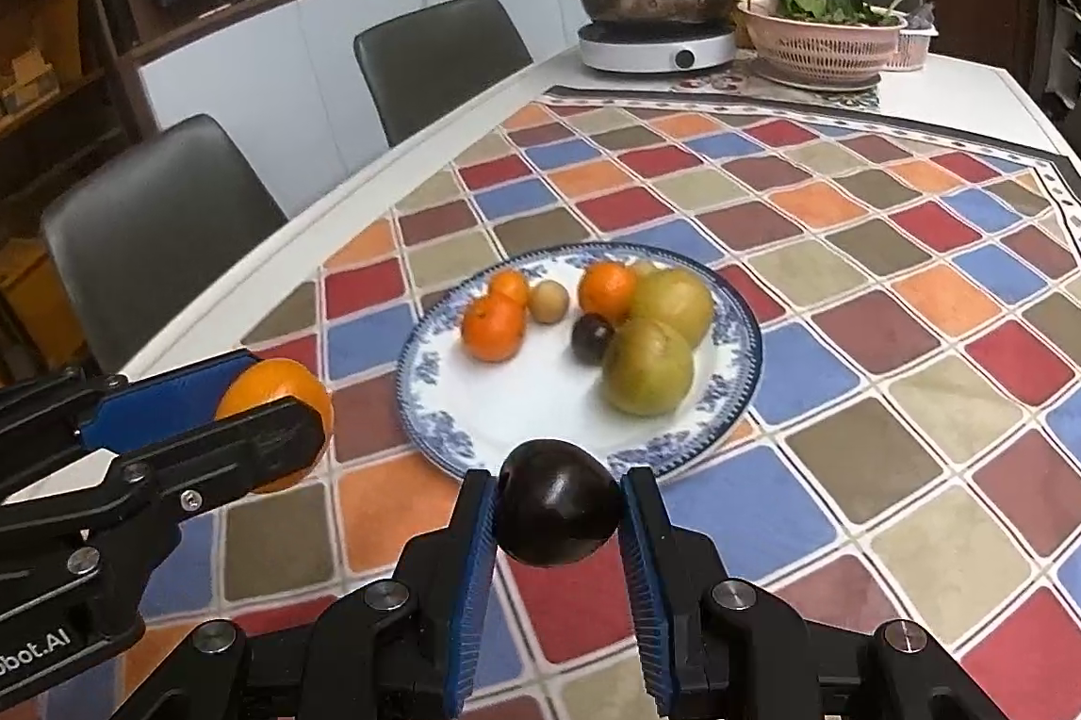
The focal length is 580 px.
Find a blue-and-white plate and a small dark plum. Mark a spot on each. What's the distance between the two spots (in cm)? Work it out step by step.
Blue-and-white plate: at (466, 410), depth ≈ 32.5 cm
Small dark plum: at (556, 495), depth ≈ 10.7 cm
Difference across the image ≈ 5.3 cm
Depth difference = 32.5 − 10.7 = 21.8 cm
Straight-line distance = √(difference across the image² + depth difference²) = √(5.3² + 21.8²) = 22.4 cm
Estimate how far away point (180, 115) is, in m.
0.835
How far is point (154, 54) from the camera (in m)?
0.752
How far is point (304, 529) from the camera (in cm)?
27.8
